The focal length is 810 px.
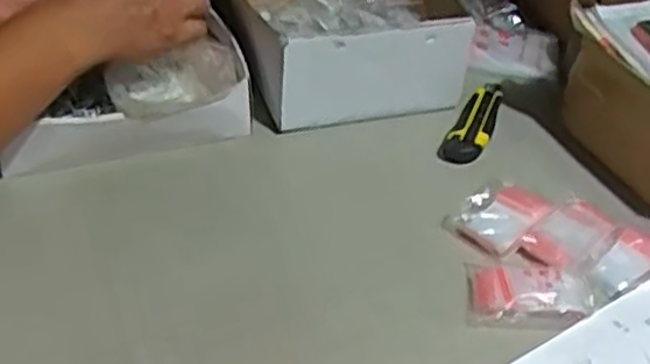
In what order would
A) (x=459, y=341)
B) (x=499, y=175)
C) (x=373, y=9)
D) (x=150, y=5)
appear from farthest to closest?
(x=373, y=9) → (x=499, y=175) → (x=150, y=5) → (x=459, y=341)

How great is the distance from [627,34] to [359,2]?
0.947 ft

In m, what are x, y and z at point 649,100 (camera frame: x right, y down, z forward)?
(0.290, -0.073, 0.706)

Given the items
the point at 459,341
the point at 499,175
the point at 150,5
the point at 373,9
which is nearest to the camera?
the point at 459,341

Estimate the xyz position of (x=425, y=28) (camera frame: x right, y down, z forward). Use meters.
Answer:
(0.094, -0.143, 0.748)

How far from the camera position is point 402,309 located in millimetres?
639

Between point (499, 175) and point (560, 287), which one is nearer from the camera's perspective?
point (560, 287)

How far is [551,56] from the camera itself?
0.914 meters

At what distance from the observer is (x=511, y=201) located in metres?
0.707

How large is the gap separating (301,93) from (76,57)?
0.204 metres

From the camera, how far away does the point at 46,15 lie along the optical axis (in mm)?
636

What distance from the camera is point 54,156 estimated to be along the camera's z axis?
72.1cm

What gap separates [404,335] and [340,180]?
186mm

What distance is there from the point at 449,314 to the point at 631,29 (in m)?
0.329

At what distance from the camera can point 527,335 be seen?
0.612 metres

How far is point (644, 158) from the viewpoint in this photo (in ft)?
2.402

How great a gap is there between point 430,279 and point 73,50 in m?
0.337

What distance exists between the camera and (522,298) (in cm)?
62.6

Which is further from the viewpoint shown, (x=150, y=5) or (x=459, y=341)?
(x=150, y=5)

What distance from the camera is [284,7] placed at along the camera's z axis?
879mm

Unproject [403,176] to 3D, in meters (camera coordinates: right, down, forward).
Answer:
(0.074, -0.005, 0.760)

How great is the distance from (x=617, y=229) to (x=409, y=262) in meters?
0.190

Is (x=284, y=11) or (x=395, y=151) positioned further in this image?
(x=284, y=11)
